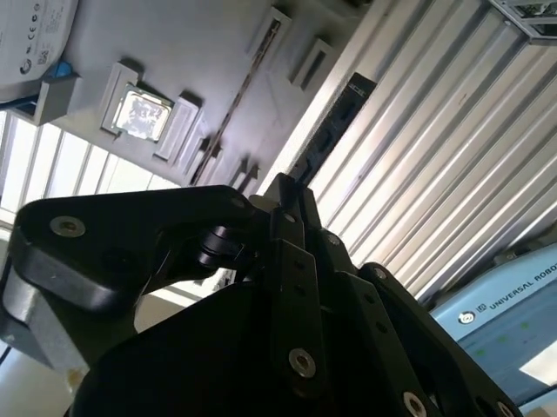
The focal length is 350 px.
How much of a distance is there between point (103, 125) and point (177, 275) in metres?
0.208

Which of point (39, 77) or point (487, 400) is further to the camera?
point (39, 77)

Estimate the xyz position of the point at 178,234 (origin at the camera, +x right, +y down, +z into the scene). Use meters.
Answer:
(-0.027, 0.007, 0.093)

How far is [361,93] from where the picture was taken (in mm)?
132

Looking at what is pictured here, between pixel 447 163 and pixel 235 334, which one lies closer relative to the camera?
pixel 235 334

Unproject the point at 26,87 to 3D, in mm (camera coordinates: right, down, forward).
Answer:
(-160, -77, 216)

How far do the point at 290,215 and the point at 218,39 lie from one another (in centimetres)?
17.7

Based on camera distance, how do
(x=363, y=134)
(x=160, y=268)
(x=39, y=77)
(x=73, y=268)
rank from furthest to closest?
(x=363, y=134), (x=39, y=77), (x=160, y=268), (x=73, y=268)

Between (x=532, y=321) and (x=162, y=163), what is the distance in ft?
1.308

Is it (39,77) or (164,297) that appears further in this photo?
(164,297)

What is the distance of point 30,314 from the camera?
0.224ft

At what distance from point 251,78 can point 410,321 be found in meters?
0.211

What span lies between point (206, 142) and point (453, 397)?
240 mm

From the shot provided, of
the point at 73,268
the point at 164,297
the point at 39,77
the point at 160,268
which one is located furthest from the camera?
the point at 164,297

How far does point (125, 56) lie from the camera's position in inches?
9.69

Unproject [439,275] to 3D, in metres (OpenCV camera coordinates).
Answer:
(0.171, 0.072, 0.364)

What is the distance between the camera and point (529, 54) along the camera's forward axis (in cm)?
26.0

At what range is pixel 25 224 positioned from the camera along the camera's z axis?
0.067 m

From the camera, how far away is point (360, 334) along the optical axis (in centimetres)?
7.8

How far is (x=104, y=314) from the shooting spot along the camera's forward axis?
6.6 cm

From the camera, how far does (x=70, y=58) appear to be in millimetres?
244

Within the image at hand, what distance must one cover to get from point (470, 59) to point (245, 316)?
27.7cm

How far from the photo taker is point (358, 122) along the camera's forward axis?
0.282 metres
